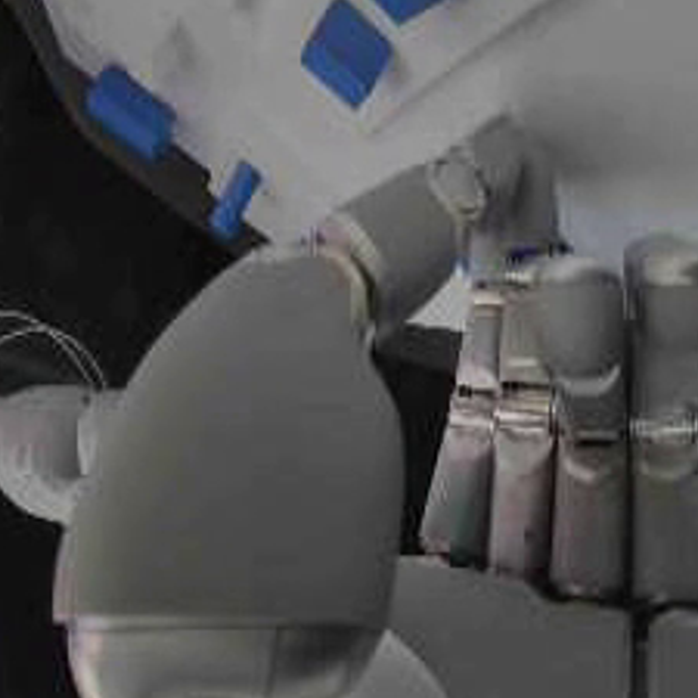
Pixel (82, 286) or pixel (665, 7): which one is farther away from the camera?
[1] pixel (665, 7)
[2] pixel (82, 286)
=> [2]
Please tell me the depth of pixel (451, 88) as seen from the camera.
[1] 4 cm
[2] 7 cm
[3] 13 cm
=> [3]
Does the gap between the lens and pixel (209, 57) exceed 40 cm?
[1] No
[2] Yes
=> [1]
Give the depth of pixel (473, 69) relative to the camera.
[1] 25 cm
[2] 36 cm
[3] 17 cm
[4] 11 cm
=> [4]
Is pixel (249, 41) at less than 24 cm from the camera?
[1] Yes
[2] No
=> [1]
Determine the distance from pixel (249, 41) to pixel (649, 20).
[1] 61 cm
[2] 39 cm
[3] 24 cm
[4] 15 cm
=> [4]
